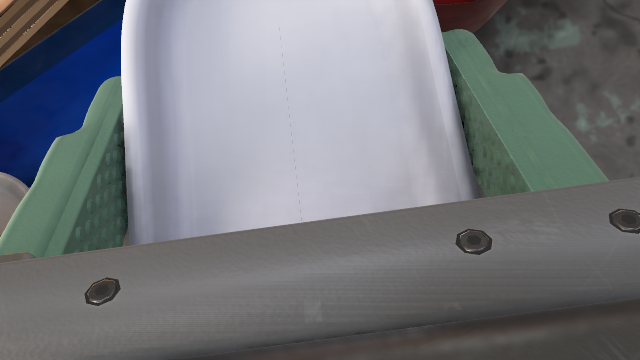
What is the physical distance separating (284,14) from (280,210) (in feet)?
0.181

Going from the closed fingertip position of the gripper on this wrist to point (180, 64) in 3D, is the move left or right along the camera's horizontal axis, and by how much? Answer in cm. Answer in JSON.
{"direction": "left", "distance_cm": 2.9}

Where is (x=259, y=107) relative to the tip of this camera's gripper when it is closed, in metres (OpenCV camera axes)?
(-0.007, 0.009, -0.017)

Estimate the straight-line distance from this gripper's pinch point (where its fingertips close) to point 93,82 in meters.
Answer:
0.409

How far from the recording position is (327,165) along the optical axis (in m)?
0.140

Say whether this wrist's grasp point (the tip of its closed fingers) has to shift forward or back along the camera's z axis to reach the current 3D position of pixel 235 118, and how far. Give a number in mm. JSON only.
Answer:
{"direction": "back", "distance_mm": 18}

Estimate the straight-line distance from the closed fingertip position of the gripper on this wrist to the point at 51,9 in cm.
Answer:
10.2

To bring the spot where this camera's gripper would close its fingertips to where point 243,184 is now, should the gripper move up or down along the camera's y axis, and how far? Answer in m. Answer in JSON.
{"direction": "down", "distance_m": 0.030}

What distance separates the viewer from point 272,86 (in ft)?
0.477

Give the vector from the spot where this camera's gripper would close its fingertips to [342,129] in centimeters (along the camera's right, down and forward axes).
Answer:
(1.5, 1.5, -1.9)

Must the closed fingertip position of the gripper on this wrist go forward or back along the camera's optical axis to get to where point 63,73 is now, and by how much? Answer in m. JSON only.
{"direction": "forward", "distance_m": 0.316}

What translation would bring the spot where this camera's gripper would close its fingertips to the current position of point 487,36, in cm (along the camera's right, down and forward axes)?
(27.5, -19.9, 69.8)

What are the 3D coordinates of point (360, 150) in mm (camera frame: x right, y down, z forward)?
(11, -8, 141)

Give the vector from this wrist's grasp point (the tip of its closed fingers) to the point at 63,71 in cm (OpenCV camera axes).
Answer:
(-21.7, -6.7, 31.4)

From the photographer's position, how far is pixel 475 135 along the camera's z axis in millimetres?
129

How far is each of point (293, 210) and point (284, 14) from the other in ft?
0.181

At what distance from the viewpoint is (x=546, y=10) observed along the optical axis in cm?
86.1

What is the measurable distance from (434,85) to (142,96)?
72 millimetres

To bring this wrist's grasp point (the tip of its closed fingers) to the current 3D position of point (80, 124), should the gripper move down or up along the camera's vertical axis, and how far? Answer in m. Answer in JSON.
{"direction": "up", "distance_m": 0.028}

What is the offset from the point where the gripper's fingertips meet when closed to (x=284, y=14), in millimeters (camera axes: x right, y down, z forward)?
(-1, -17, -11)
